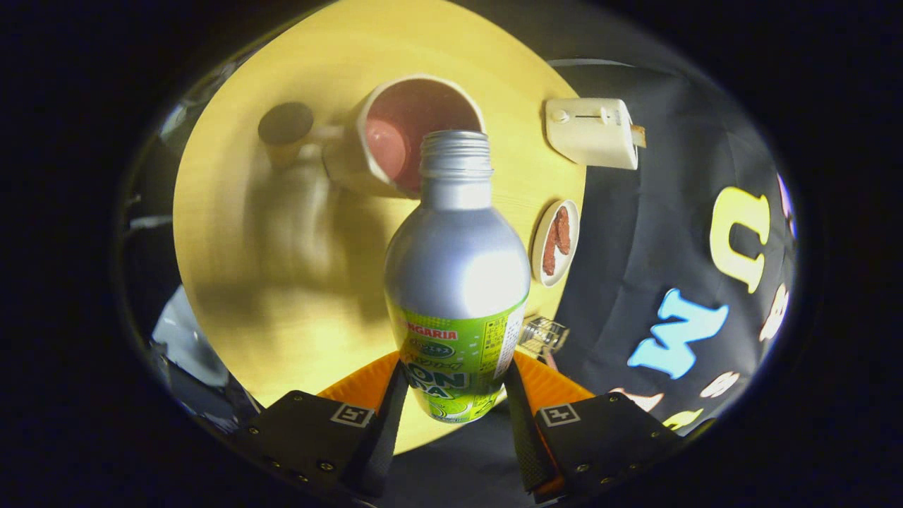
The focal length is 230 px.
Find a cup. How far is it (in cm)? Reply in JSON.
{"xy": [405, 134], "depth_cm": 20.2}
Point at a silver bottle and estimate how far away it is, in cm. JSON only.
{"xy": [457, 268], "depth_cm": 7.5}
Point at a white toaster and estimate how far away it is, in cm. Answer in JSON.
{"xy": [591, 132], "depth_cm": 28.4}
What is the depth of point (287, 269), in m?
0.182
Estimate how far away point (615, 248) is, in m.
0.597
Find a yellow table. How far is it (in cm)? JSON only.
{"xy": [282, 282], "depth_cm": 18.0}
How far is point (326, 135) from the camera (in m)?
0.167
